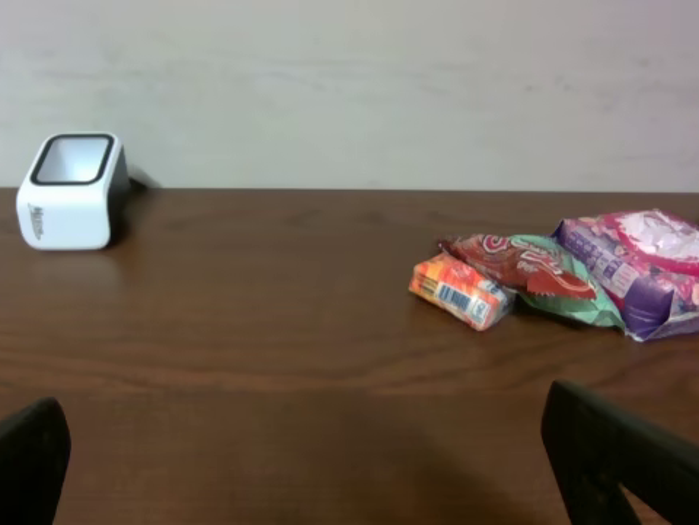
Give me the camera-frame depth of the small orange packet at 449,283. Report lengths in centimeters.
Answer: 38.7
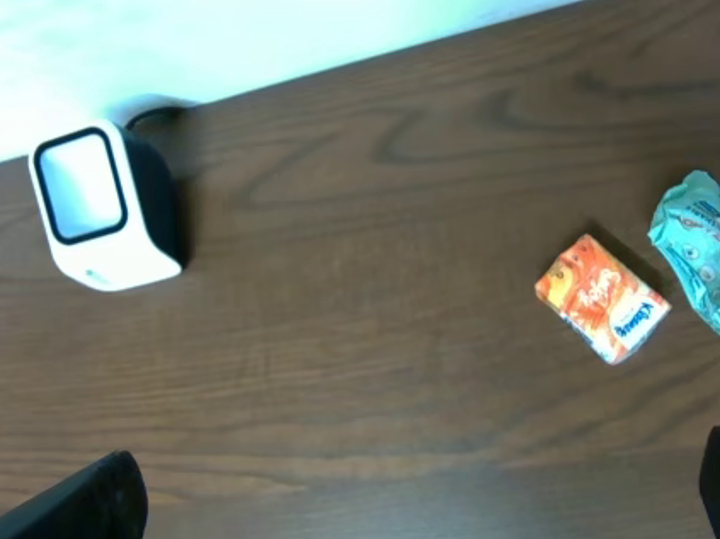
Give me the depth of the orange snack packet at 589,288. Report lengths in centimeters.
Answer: 36.3
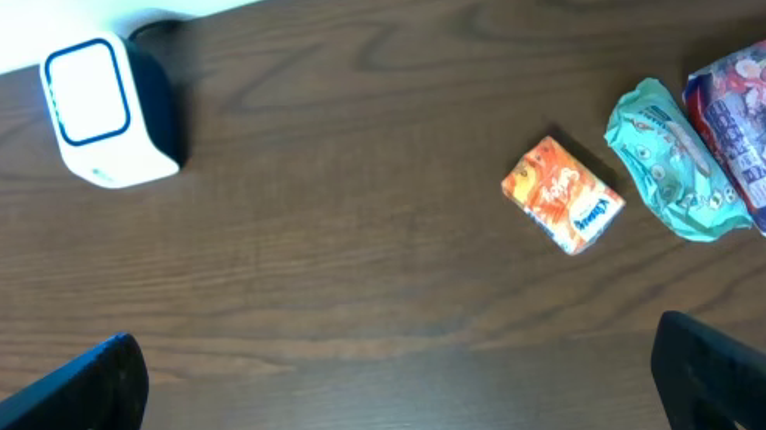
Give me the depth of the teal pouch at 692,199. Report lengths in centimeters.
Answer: 32.9
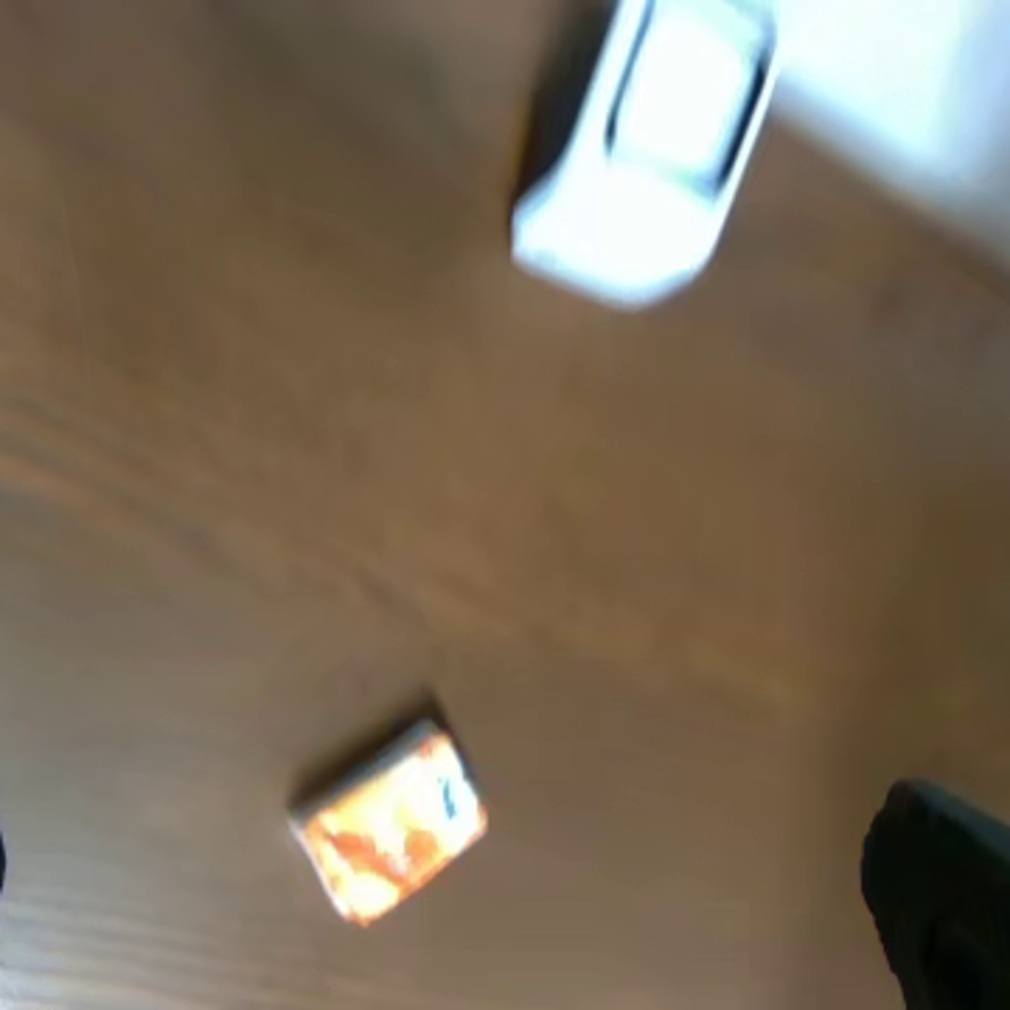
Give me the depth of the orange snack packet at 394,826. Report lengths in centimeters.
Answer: 38.4
